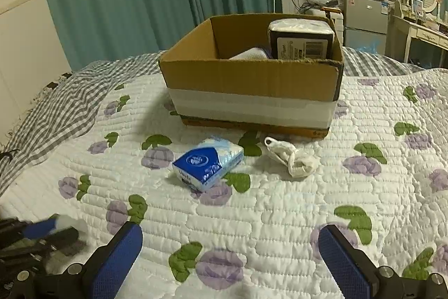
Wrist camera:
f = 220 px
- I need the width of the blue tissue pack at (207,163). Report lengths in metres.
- The blue tissue pack at (207,163): about 0.049 m.
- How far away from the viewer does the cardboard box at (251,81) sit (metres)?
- Somewhere near 0.226 m.
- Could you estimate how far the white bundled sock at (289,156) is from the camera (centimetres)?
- Somewhere near 23.1 cm.
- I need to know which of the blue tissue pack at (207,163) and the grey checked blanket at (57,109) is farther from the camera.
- It's the grey checked blanket.
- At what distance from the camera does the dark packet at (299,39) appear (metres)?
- It's about 0.231 m away.
